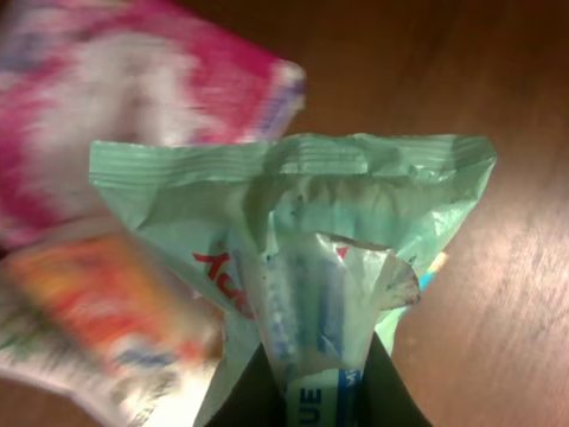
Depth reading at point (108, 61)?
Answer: Roughly 0.174 meters.
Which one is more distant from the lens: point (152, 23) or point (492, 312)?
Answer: Point (492, 312).
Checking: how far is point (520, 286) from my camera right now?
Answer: Roughly 0.260 meters.
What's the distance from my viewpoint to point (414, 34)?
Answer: Roughly 0.252 meters.
